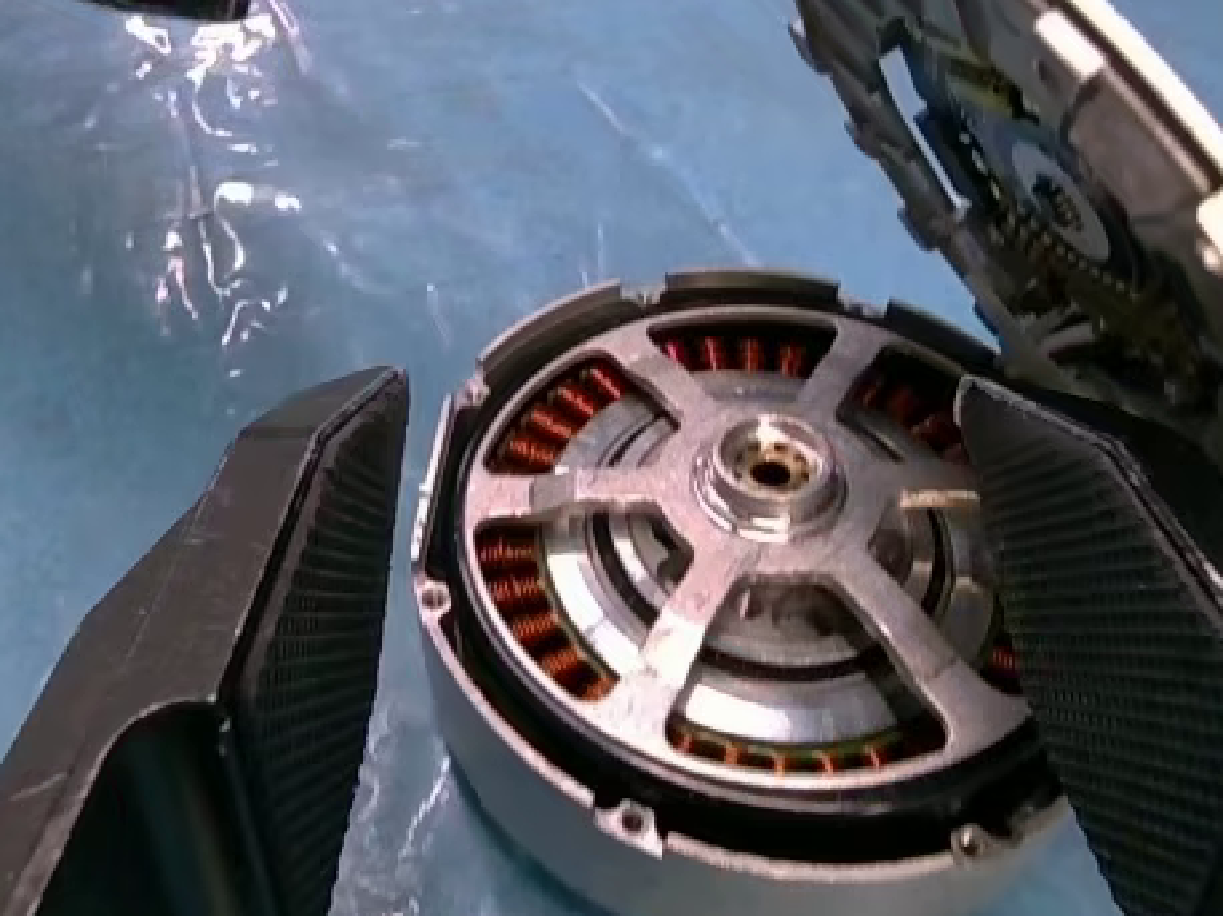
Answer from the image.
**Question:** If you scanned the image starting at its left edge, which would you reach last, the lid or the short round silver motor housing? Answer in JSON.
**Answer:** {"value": "the lid"}

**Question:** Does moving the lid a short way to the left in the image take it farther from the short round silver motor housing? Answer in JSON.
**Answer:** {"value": "no"}

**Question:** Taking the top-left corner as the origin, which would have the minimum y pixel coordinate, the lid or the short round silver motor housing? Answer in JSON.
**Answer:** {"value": "the lid"}

